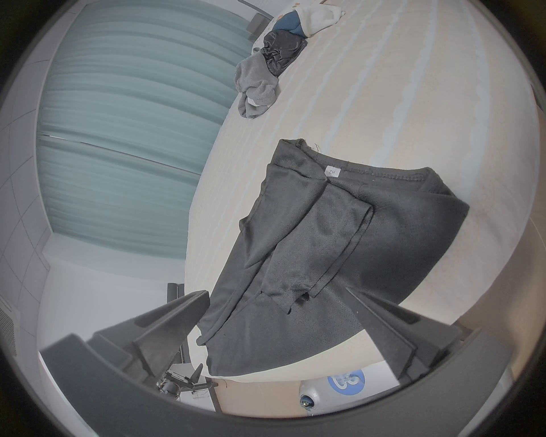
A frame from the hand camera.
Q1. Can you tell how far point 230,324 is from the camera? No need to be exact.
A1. 25cm

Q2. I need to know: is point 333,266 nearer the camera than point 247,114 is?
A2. yes

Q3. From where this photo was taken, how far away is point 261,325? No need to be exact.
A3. 18cm

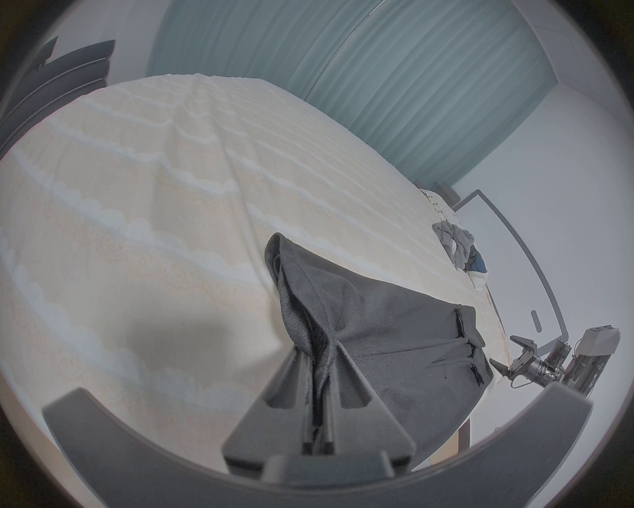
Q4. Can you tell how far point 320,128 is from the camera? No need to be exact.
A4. 53cm

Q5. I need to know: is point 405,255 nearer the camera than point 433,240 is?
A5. yes

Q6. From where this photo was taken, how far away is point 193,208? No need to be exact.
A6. 12cm

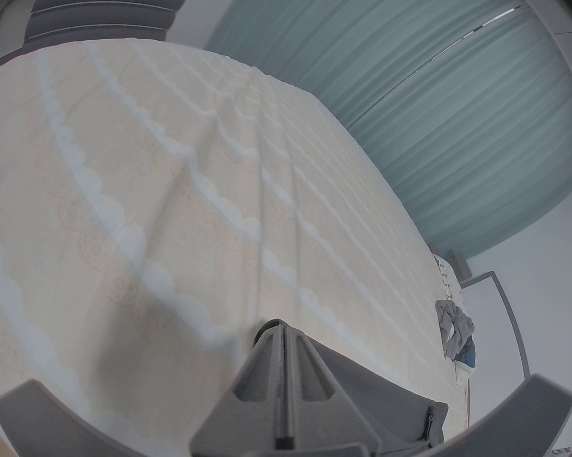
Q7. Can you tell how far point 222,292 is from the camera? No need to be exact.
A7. 11cm

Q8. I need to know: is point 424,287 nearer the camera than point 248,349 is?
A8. no

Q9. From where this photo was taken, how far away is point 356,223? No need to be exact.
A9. 32cm

